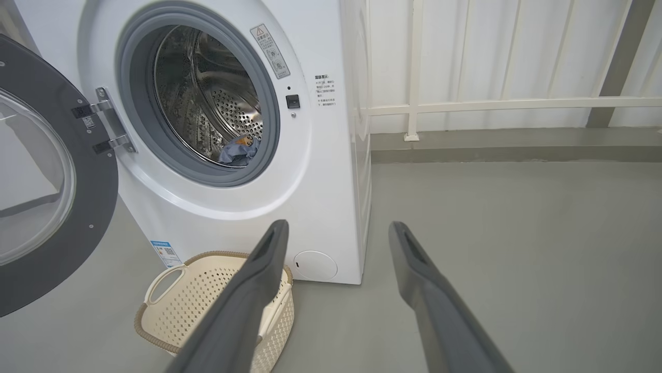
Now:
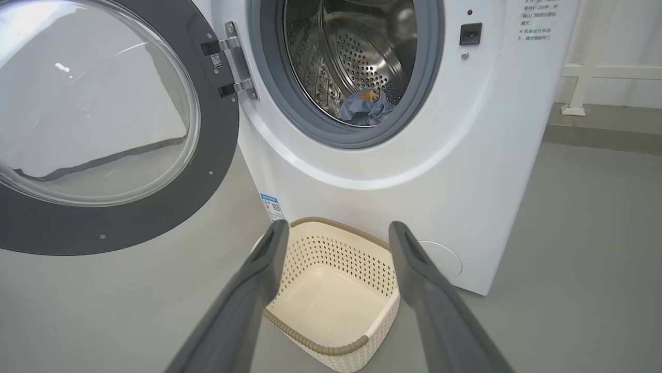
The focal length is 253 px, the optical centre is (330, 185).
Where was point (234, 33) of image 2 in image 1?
[105, 97]
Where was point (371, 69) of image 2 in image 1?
[247, 118]
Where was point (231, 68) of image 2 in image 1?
[106, 127]
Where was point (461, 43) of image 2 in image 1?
[289, 107]
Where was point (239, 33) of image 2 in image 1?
[110, 96]
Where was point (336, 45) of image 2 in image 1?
[212, 98]
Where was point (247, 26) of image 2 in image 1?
[118, 90]
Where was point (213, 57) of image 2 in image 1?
[85, 119]
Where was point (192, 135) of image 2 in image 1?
[67, 192]
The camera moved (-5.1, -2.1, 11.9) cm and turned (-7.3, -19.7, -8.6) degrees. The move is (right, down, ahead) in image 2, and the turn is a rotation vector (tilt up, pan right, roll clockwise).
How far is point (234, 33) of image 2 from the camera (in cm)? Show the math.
Same point in image 1: (105, 97)
Lens distortion: too large to triangulate
Depth ≈ 44.4 cm
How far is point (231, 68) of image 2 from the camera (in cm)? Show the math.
Same point in image 1: (106, 127)
Lens distortion: too large to triangulate
Depth ≈ 46.0 cm
